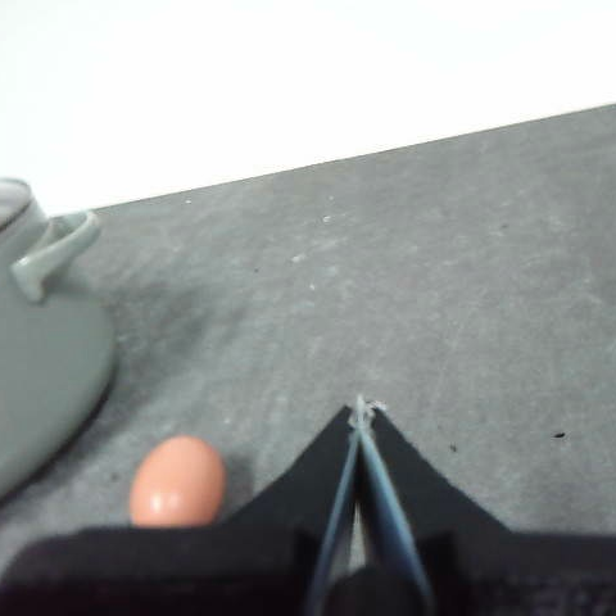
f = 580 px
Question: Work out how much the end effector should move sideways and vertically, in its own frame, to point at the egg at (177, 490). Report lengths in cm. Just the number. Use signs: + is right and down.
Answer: (-8.6, 10.4)

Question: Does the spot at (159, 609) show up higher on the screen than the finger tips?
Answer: no

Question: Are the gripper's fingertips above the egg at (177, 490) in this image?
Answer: yes

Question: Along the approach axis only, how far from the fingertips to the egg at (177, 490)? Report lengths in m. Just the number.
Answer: 0.104

